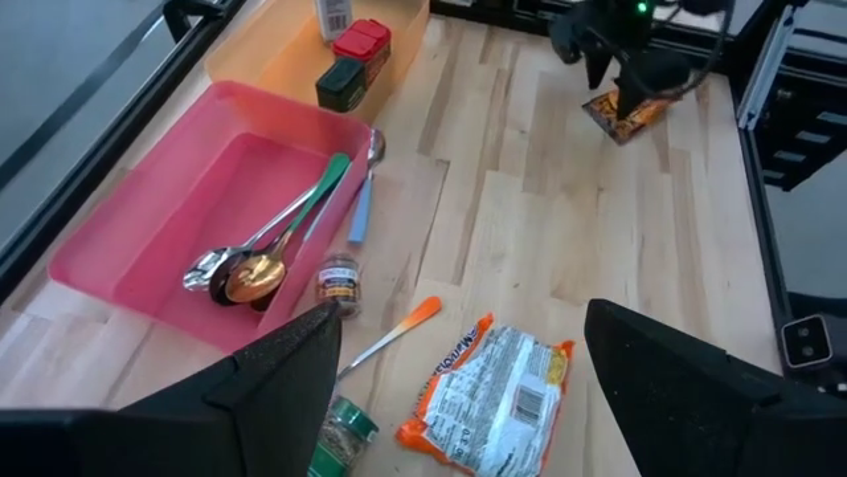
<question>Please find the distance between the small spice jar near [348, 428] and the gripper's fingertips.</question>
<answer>The small spice jar near [348, 428] is 25.3 centimetres away.</answer>
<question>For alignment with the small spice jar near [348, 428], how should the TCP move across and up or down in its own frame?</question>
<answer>The alignment correction needed for the small spice jar near [348, 428] in gripper coordinates is 7.0 centimetres to the left and 18.5 centimetres down.</answer>
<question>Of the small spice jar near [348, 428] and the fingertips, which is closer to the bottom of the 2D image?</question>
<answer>The small spice jar near [348, 428] is nearer the bottom of the 2D image than the fingertips.</answer>
